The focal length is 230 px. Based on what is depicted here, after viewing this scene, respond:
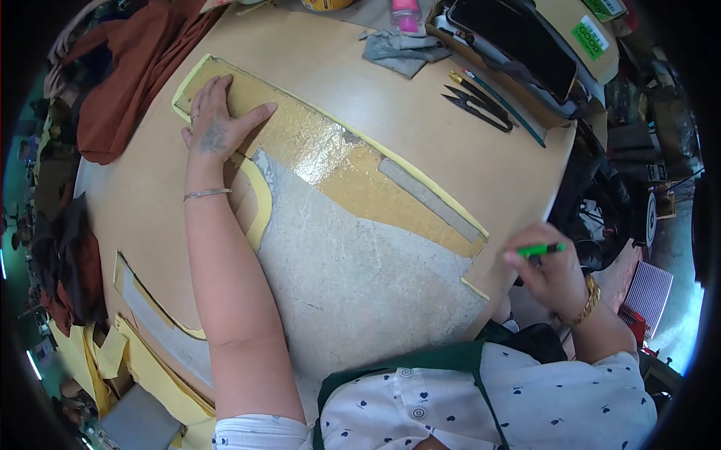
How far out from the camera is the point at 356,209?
244mm

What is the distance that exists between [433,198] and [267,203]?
0.595 feet

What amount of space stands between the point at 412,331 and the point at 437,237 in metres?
0.119

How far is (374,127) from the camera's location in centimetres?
24.0

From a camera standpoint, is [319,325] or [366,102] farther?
[319,325]

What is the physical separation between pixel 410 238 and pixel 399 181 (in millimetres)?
62

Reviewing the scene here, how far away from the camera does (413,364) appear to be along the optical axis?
0.681 feet

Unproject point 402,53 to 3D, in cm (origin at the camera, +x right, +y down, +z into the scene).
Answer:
(5.1, -20.7, 20.9)

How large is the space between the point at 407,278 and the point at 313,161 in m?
0.165

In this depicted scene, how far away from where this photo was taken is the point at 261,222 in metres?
0.244

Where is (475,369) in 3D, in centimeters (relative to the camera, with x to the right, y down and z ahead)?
(10.5, 12.6, 16.1)

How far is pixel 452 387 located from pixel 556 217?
28.0cm

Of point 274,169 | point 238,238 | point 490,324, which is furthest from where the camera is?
point 490,324

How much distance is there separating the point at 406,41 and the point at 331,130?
0.479ft

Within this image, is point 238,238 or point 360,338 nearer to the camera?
point 238,238

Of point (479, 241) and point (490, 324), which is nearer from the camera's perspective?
point (479, 241)

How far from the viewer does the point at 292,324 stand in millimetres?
259

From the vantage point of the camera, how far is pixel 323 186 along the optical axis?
0.792 feet

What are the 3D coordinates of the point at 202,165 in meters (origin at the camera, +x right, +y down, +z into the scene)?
(-0.154, -0.063, 0.184)

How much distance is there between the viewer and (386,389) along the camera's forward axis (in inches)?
7.56

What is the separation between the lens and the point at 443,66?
22.5cm

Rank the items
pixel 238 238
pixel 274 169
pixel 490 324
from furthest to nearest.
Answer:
pixel 490 324 > pixel 274 169 > pixel 238 238

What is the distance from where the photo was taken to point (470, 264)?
0.814 feet
